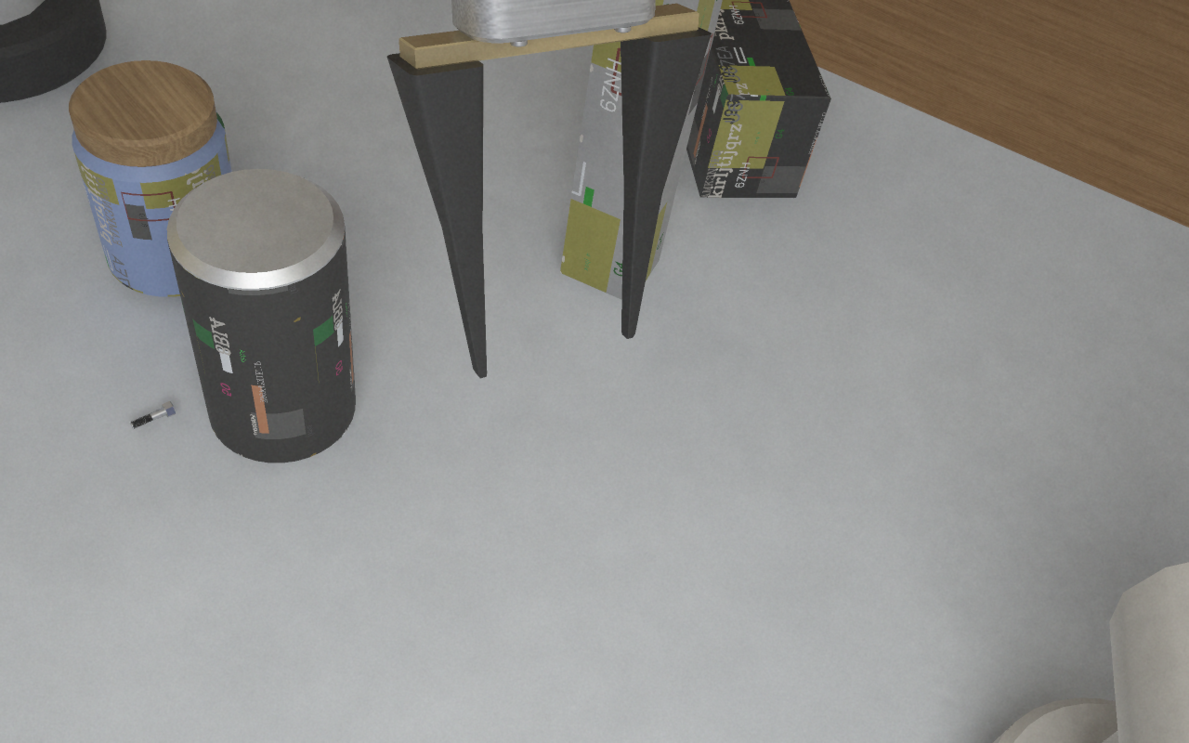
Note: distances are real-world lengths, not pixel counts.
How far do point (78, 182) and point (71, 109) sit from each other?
0.400 feet

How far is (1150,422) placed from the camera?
0.583m

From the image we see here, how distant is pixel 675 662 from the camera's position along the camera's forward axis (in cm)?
46.2

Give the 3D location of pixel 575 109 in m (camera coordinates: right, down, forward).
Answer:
(-0.012, -0.164, 0.690)

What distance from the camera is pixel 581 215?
1.837 ft

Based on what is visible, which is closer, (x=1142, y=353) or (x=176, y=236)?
(x=176, y=236)

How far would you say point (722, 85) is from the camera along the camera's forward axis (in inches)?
23.74

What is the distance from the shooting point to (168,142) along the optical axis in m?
0.480

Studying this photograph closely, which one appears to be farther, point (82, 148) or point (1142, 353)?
point (1142, 353)

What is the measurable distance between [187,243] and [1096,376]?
1.531ft

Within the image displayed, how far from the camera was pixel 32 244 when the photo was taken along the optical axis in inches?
22.13

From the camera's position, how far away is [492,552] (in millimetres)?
484

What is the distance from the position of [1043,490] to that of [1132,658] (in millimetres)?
200

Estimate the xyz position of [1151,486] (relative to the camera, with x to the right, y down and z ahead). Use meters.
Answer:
(0.280, 0.058, 0.555)

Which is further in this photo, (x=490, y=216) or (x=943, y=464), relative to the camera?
(x=490, y=216)

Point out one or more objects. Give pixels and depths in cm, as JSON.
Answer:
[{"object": "can", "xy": [267, 311], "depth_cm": 41.7}, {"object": "box", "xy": [756, 104], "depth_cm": 60.2}]

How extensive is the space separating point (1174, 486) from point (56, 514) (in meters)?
0.529

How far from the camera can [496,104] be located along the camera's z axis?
0.683 meters
